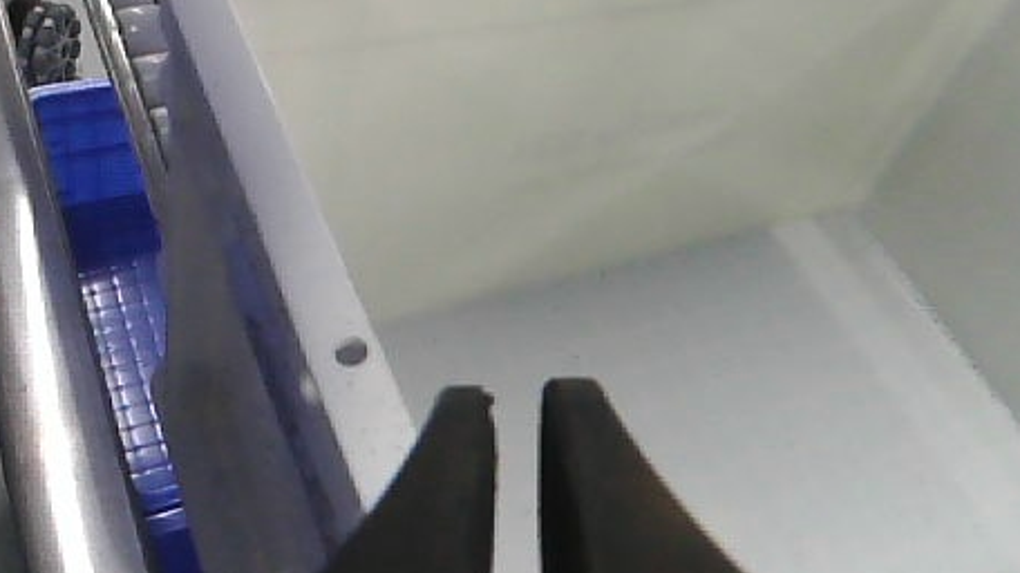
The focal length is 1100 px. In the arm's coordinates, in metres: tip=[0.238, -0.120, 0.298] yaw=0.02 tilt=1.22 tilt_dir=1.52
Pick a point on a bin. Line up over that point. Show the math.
Bin: at (721, 74)
Spot straight below the gripper: (518, 460)
Gap right in the picture ≈ 0.114 m
Gap up in the picture ≈ 0.277 m
Picture right, in the arm's axes = (cos(yaw), sin(yaw)) = (cos(0.02), sin(0.02)) = (1.000, 0.020)
Picture up, in the arm's axes = (-sin(yaw), cos(yaw)) = (-0.020, 1.000)
Move = gap right × picture right + gap up × picture up = 0.114 × (1.000, 0.020) + 0.277 × (-0.020, 1.000) = (0.108, 0.279) m
Goal = tip + move = (0.238, -0.120) + (0.108, 0.279) = (0.346, 0.159) m
Distance to move = √(0.108² + 0.279²) = 0.299 m
Lined up to begin with (within 0.02 m)? 0.299 ≥ 0.02, so no
